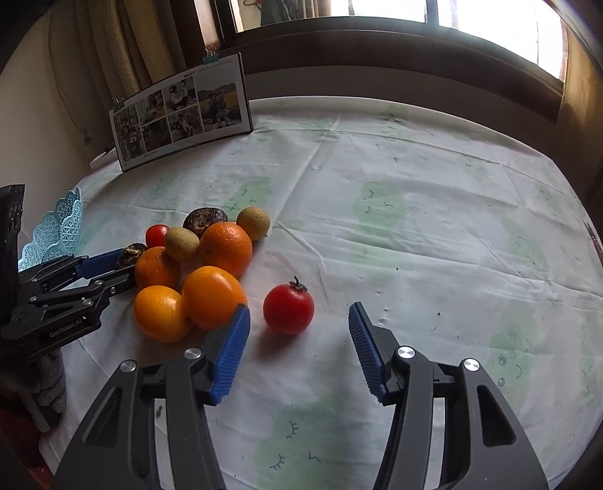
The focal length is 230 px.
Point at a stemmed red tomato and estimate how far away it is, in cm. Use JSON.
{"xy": [288, 309], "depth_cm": 12.0}
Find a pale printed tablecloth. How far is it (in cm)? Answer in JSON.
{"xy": [415, 226], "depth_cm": 17.0}
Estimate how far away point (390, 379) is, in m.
0.07
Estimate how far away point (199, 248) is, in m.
0.15
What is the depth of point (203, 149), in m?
0.32
